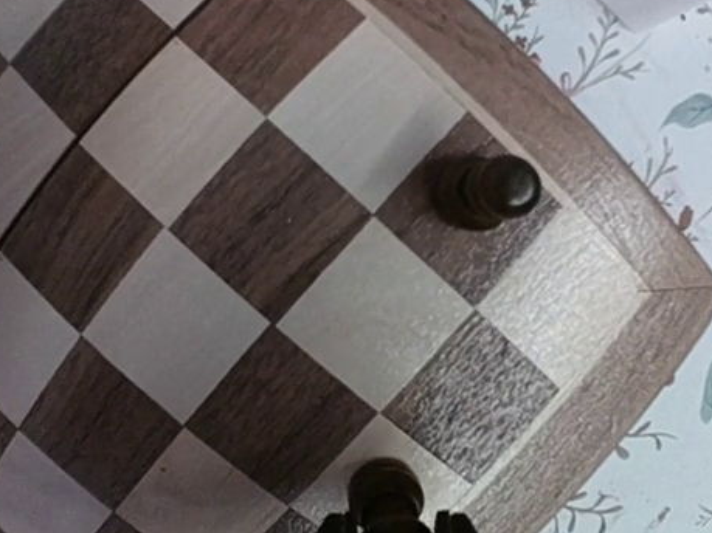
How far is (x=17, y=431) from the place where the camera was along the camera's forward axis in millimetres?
104

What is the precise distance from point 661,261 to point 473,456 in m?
0.066

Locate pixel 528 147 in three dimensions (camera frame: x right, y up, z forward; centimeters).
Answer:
(3.8, 2.6, 11.0)

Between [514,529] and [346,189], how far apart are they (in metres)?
0.091

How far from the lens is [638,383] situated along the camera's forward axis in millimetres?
117

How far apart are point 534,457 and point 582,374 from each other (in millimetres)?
23

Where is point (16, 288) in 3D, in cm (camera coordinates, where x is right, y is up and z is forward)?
(-7.6, -0.5, 10.2)

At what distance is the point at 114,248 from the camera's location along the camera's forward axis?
0.104 meters

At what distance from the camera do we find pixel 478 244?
4.34 inches

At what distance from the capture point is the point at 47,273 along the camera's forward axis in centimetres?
10.3

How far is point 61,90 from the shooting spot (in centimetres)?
10.0

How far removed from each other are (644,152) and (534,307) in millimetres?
68

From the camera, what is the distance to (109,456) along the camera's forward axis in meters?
0.106

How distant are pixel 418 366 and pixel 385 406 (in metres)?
0.011

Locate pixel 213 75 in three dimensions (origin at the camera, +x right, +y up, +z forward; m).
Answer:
(-0.030, 0.040, 0.103)

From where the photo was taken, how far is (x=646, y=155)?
139 millimetres

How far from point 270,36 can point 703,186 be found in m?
0.135

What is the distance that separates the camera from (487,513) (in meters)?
0.115
